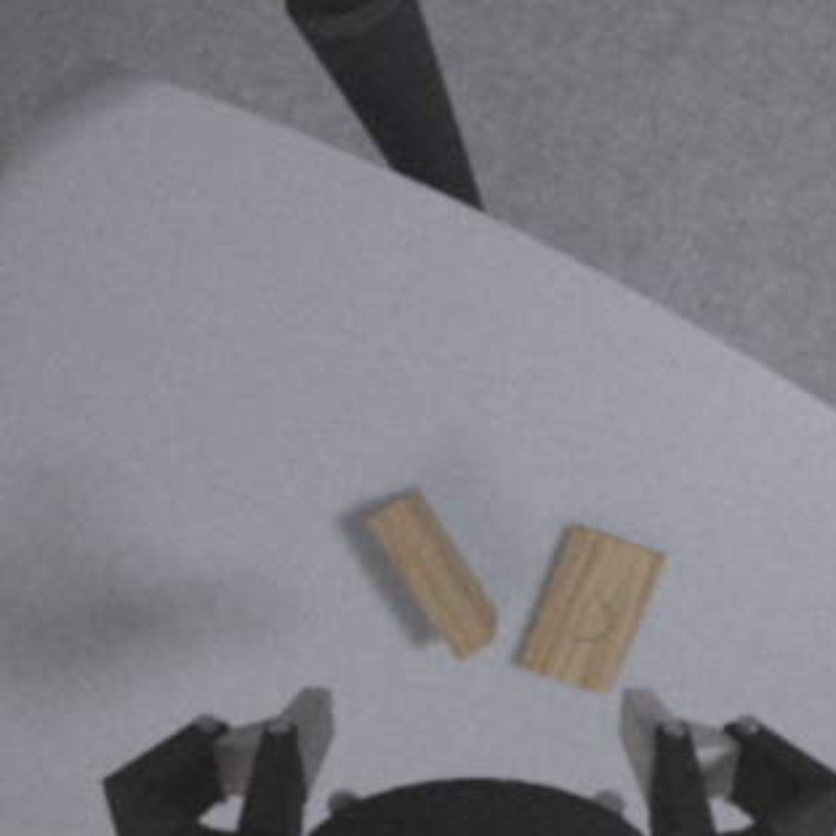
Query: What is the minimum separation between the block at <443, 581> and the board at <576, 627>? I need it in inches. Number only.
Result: 0.9
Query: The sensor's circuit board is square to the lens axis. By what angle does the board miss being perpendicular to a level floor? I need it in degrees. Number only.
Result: 80
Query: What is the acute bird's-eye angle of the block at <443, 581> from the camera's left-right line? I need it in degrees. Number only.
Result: 58
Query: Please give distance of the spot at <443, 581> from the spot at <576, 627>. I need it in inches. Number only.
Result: 3.8
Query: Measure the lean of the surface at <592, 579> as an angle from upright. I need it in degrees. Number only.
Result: 90
